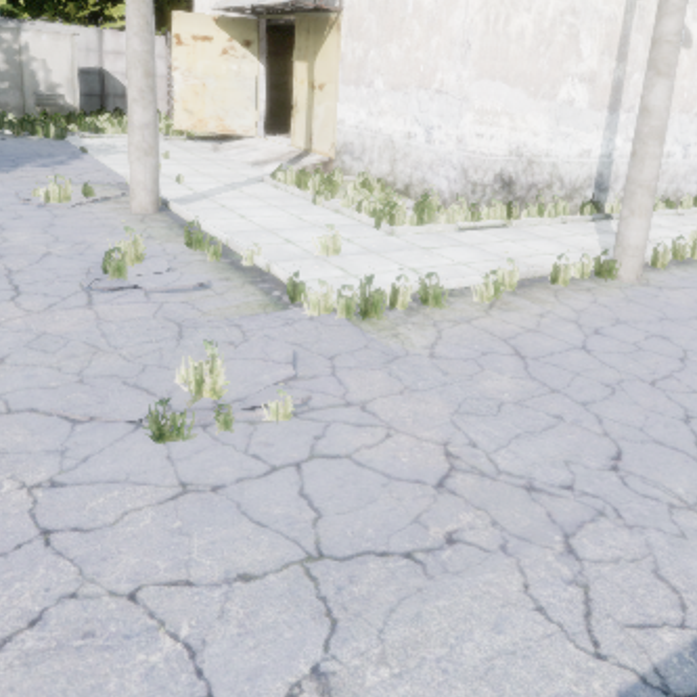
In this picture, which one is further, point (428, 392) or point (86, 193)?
point (86, 193)

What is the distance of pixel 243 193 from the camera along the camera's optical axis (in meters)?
15.1

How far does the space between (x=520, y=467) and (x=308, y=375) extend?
2245 mm

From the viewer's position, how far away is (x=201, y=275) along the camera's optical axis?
350 inches

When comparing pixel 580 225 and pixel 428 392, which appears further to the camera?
pixel 580 225

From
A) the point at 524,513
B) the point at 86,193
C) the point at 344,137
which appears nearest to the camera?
the point at 524,513

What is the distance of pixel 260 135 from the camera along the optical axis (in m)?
23.4

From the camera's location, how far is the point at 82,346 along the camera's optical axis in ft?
22.5

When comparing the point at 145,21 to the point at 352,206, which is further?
the point at 352,206

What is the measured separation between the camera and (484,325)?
7899 mm

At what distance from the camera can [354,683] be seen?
335 cm

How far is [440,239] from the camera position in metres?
12.0

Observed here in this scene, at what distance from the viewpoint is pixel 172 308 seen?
313 inches

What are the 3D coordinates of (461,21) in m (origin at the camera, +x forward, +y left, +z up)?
(13.35, -2.41, 6.95)

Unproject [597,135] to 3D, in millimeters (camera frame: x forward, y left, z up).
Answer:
(14803, -5920, 5071)

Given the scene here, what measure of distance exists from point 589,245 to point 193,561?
1034 centimetres

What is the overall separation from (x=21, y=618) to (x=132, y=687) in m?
0.77

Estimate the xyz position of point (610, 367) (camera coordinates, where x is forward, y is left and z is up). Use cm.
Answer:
(688, -280, -19)

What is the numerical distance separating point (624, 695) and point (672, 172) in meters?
16.7

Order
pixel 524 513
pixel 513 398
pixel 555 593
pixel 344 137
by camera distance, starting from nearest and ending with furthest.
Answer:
pixel 555 593 < pixel 524 513 < pixel 513 398 < pixel 344 137

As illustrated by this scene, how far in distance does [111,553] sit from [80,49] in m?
30.7

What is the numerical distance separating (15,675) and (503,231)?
1133 centimetres

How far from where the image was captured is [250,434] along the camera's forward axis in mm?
5419
